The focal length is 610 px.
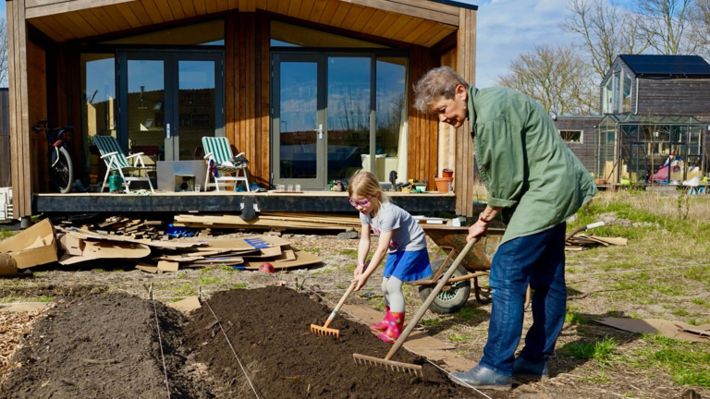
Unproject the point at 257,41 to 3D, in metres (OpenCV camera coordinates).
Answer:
(-1.72, -2.80, 10.84)

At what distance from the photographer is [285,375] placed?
10.8 feet

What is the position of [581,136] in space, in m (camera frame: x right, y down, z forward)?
(9.86, -2.76, 26.73)

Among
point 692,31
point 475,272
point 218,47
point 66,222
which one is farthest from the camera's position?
point 692,31

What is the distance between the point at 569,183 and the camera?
123 inches

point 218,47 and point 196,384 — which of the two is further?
point 218,47

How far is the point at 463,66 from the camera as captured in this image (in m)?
9.23

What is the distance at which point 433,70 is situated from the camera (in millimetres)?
3254

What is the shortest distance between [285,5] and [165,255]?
5029 millimetres

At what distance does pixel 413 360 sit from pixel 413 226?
1.14m

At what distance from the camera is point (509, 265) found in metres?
3.17

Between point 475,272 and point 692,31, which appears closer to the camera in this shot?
point 475,272

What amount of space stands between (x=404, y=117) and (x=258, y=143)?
2730 millimetres

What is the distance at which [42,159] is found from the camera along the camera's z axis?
390 inches

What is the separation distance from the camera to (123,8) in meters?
9.43

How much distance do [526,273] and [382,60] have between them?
28.2 ft

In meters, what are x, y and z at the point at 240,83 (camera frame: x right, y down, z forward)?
(-2.02, -2.06, 10.88)

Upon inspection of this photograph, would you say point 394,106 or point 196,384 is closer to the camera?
point 196,384

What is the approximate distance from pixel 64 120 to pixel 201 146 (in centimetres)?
240

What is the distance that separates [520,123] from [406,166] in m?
8.26

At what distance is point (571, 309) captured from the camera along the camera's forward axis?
5.33 m

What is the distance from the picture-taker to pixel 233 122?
10938mm

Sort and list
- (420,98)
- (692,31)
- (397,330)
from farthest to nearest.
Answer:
1. (692,31)
2. (397,330)
3. (420,98)
